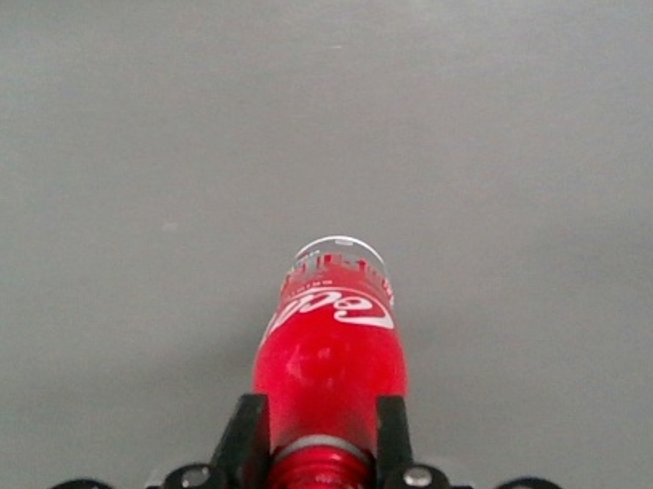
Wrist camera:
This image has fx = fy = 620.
depth from camera for the surface at x=89, y=230
(in cm) Format: JSON

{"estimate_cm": 50.4}

How far would I have to move to get from the surface at x=246, y=85 to the bottle seen at x=326, y=342 in a straight line, in cm? Format: JSON

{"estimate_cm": 35.1}

Which one's nearer, the surface at x=186, y=375 or the bottle seen at x=326, y=342? Format: JSON

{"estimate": "bottle seen at x=326, y=342"}

Guess how far the surface at x=246, y=85 is from the lens. (in cm) Format: JSON

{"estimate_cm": 48.2}

Estimate how far the surface at x=89, y=230 lies from the surface at x=299, y=129 in the physical scene. (in cm) Format: JSON

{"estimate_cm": 18.8}

Measure the straight-line distance from the surface at x=28, y=478 to the surface at x=186, y=375. (in cm) Format: JSON

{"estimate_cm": 16.5}

